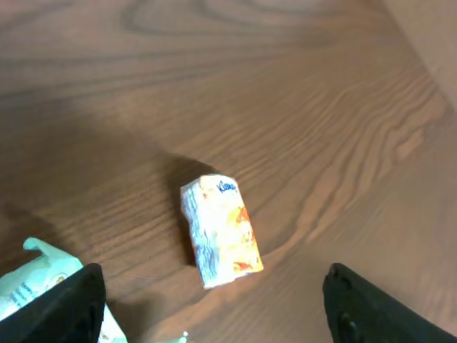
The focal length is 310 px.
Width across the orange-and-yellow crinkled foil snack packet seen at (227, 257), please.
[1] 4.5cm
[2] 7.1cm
1
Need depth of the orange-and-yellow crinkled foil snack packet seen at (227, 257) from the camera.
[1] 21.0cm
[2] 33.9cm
1
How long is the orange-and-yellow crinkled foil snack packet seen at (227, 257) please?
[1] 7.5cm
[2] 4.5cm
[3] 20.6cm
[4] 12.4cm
1
